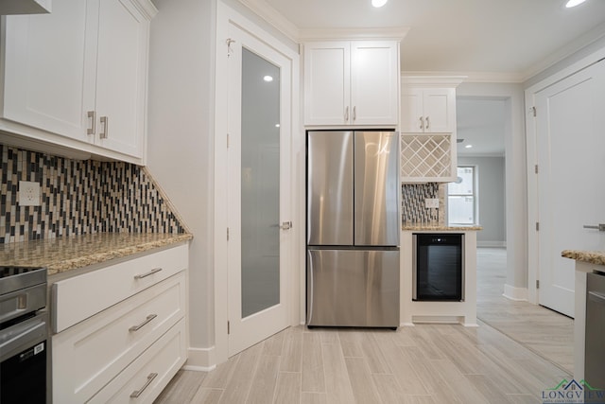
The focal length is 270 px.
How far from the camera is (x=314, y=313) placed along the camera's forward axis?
241 cm

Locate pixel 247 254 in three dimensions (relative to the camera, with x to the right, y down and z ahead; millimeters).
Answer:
(-434, 408, 2105)

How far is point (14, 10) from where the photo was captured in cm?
96

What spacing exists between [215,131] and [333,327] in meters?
1.96

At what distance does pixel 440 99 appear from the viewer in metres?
2.86

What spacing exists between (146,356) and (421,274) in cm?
225

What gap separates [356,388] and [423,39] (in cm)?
306

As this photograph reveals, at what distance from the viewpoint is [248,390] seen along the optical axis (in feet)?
5.25

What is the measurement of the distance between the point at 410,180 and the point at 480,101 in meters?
2.57

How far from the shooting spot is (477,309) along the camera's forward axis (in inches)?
118

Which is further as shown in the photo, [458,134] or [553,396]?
[458,134]

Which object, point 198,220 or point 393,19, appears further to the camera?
point 393,19

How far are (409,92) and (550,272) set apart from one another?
2.51 meters

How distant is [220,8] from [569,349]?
144 inches

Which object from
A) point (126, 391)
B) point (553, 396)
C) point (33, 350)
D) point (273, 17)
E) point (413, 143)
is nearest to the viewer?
point (33, 350)

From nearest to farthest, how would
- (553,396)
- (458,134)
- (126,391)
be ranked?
(126,391) < (553,396) < (458,134)

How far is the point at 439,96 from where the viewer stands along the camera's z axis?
113 inches

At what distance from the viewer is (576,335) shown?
1146 millimetres

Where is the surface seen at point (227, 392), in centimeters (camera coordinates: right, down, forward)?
(-44, 112, 158)

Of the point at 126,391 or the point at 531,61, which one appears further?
the point at 531,61

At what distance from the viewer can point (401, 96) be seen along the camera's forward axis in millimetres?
2871

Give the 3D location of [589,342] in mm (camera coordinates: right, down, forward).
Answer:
(1140, 556, 1066)

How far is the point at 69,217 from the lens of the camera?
1634 millimetres
